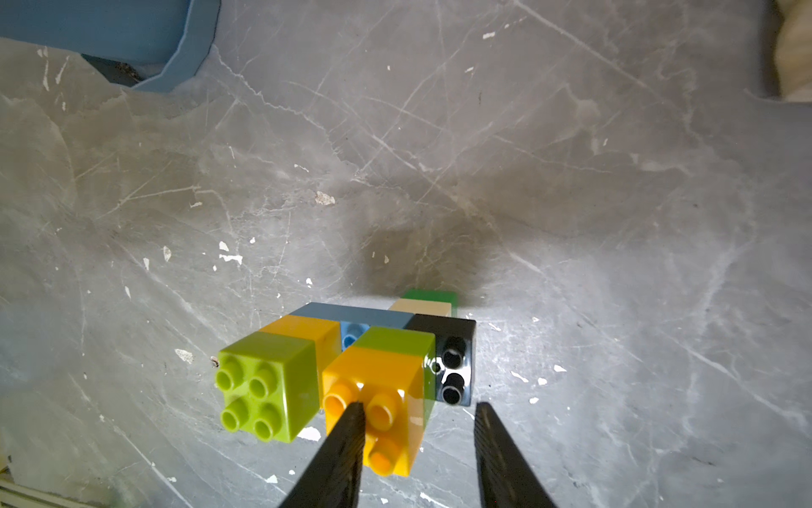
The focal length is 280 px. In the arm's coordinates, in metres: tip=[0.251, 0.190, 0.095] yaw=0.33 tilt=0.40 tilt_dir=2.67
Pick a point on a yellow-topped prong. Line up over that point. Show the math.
Yellow-topped prong: at (373, 386)
Going straight down, the gripper lands at: (418, 416)
Error right in the picture ~ -0.013 m
Error up in the picture ~ 0.013 m
Picture right, in the arm's axes = (cos(yaw), sin(yaw)) = (cos(0.33), sin(0.33)) = (0.946, 0.324)
Picture up, in the arm's axes = (-sin(yaw), cos(yaw)) = (-0.324, 0.946)
Move = error right * picture right + error up * picture up = -0.013 * (0.946, 0.324) + 0.013 * (-0.324, 0.946) = (-0.017, 0.008) m
New position = tip + move = (0.251, 0.190) + (-0.017, 0.008) = (0.234, 0.198) m
Length of the move = sqrt((-0.017)**2 + 0.008**2) = 0.019 m
Lined up already (within 0.02 m)? 0.019 < 0.02, so yes
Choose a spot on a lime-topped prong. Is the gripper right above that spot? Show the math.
Lime-topped prong: at (268, 386)
Going straight down, the gripper lands at: (418, 416)
Error right in the picture ~ -0.053 m
Error up in the picture ~ 0.005 m
Picture right, in the arm's axes = (cos(yaw), sin(yaw)) = (cos(0.33), sin(0.33)) = (0.946, 0.324)
Picture up, in the arm's axes = (-sin(yaw), cos(yaw)) = (-0.324, 0.946)
Move = error right * picture right + error up * picture up = -0.053 * (0.946, 0.324) + 0.005 * (-0.324, 0.946) = (-0.052, -0.012) m
New position = tip + move = (0.251, 0.190) + (-0.052, -0.012) = (0.199, 0.178) m
Length of the move = sqrt((-0.052)**2 + (-0.012)**2) = 0.053 m
Lined up (within 0.02 m)? 0.053 >= 0.02, so no
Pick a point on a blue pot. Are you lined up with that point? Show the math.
Blue pot: at (109, 35)
Going straight down, the gripper lands at: (418, 416)
Error right in the picture ~ -0.199 m
Error up in the picture ~ 0.154 m
Picture right, in the arm's axes = (cos(yaw), sin(yaw)) = (cos(0.33), sin(0.33)) = (0.946, 0.324)
Picture up, in the arm's axes = (-sin(yaw), cos(yaw)) = (-0.324, 0.946)
Move = error right * picture right + error up * picture up = -0.199 * (0.946, 0.324) + 0.154 * (-0.324, 0.946) = (-0.238, 0.081) m
New position = tip + move = (0.251, 0.190) + (-0.238, 0.081) = (0.013, 0.271) m
Length of the move = sqrt((-0.238)**2 + 0.081**2) = 0.251 m
Lined up (within 0.02 m)? 0.251 >= 0.02, so no
